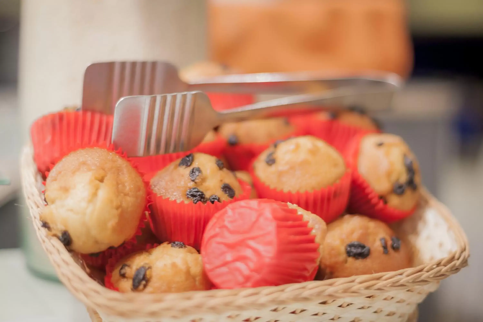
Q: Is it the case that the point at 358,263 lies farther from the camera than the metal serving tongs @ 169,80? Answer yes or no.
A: No.
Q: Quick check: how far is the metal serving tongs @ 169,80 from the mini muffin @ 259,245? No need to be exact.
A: 15 cm.
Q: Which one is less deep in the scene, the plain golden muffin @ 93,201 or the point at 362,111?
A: The plain golden muffin @ 93,201.
